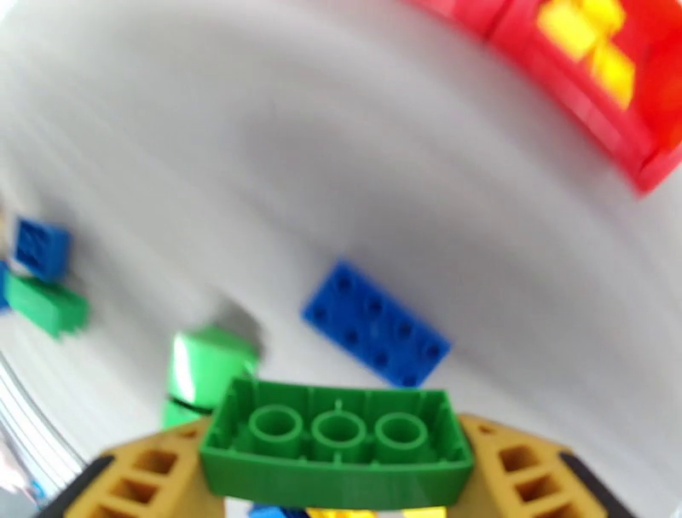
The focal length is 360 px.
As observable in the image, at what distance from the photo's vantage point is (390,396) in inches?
3.38

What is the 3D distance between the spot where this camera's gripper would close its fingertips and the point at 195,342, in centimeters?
8.6

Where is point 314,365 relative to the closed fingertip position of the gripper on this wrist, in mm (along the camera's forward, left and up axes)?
(81, 14, -2)

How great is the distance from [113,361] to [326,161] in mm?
172

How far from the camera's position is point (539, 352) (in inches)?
6.47

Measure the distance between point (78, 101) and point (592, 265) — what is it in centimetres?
35.1

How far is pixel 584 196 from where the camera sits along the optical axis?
0.531ft

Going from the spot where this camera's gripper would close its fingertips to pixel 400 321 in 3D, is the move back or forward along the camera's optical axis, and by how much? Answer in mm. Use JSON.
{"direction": "forward", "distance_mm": 58}

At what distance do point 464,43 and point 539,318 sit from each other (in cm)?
15.9

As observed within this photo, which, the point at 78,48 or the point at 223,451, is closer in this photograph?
the point at 223,451

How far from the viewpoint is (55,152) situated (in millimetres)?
180

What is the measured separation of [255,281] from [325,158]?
0.226ft

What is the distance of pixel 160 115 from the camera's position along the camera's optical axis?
175mm

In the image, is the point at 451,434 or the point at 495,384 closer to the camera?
the point at 451,434

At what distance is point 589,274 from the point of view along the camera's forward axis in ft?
0.532

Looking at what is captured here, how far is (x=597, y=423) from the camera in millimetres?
161

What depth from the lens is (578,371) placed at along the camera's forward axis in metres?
0.163

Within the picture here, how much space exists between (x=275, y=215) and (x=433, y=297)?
0.086m

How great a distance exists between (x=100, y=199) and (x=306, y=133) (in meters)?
0.132

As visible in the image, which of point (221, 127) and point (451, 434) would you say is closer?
point (451, 434)

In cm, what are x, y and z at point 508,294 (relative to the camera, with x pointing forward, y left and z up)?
(16.5, -8.6, -1.7)

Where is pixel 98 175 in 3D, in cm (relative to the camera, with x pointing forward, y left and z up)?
(17.7, 14.9, 5.4)

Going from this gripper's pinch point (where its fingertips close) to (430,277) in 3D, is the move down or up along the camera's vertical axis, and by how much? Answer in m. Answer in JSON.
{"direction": "up", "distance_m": 0.041}

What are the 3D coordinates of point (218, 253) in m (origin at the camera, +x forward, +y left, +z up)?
(0.173, 0.060, 0.004)

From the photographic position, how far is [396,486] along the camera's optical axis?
6.3cm
